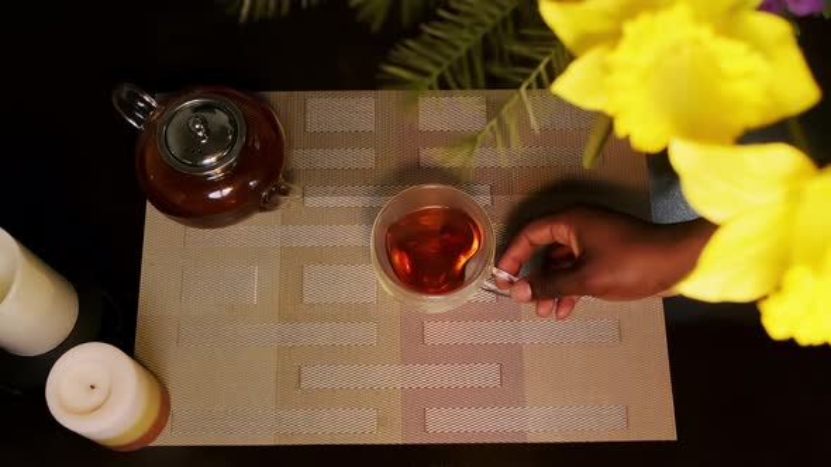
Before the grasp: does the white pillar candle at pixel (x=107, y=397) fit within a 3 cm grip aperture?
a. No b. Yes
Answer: a
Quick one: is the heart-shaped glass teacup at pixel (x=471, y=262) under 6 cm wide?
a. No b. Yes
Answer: a
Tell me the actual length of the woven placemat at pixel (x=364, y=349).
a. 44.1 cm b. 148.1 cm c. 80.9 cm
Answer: a
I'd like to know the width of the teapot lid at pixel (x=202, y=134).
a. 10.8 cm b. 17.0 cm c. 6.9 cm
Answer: c
